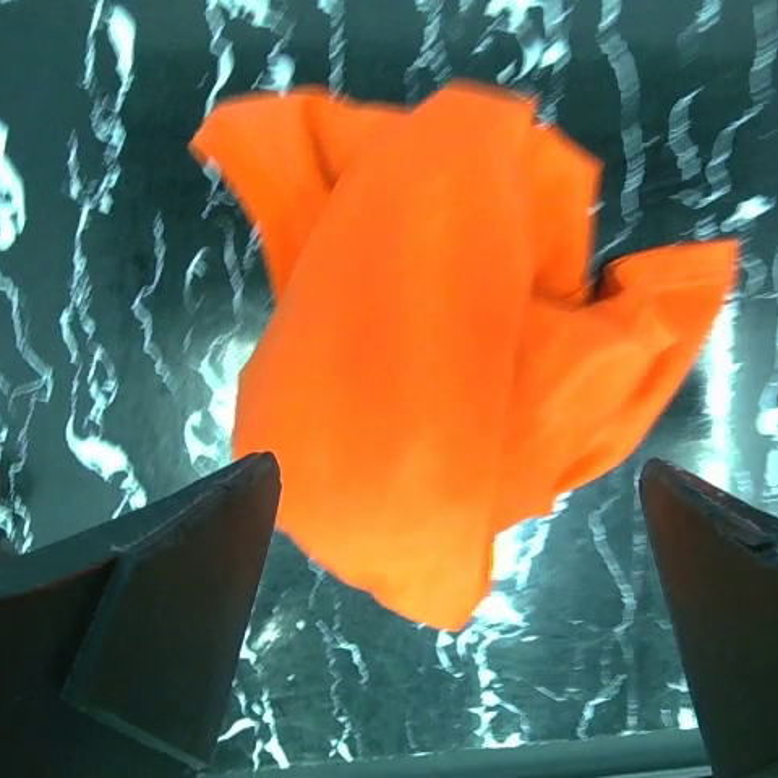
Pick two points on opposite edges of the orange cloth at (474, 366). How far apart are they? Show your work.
Physical size ≈ 20.1 cm
Opposite edges: (241, 205), (614, 464)
Size in the image = √((614 - 241)² + (464 - 205)²) = 454 px
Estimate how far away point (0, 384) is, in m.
0.291
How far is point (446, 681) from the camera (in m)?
0.339
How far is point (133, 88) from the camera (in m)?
0.280
